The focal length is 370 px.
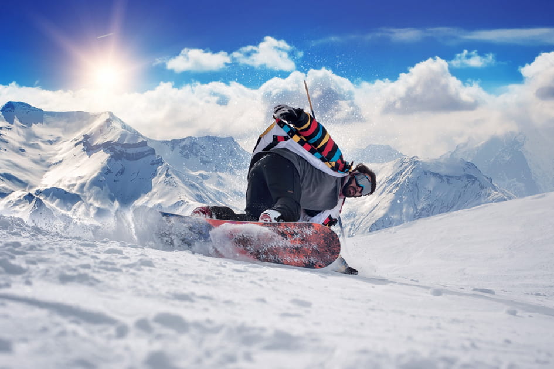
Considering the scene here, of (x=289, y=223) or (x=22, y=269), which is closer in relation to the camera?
(x=22, y=269)

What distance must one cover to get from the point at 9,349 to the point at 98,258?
3.93ft

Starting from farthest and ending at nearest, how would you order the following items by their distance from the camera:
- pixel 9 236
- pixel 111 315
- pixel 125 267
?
pixel 9 236 → pixel 125 267 → pixel 111 315

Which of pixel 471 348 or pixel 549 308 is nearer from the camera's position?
pixel 471 348

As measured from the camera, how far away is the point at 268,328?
4.45ft

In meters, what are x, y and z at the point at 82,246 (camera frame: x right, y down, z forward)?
(-1.36, 0.44, 2.57)

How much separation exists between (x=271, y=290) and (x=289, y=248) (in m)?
1.71

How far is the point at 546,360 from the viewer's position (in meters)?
1.40

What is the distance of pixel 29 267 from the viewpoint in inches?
69.8

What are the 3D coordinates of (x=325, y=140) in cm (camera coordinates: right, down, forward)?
(72, -66, 551)

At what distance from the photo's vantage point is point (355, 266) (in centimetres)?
491

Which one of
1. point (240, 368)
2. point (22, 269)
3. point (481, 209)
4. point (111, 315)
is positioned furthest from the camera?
point (481, 209)

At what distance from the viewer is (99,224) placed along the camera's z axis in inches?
169

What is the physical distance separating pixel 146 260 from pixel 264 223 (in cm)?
173

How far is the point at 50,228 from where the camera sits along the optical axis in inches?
159

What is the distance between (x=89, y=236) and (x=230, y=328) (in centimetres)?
319

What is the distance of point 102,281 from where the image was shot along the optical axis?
173 centimetres

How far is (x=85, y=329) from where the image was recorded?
1.16 metres

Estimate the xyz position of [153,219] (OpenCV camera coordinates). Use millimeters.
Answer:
(-1431, 412, 4270)

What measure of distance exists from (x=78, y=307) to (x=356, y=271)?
3.49 metres

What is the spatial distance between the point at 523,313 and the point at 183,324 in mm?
2201

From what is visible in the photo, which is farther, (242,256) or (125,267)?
(242,256)

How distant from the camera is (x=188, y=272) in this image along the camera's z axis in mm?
2248
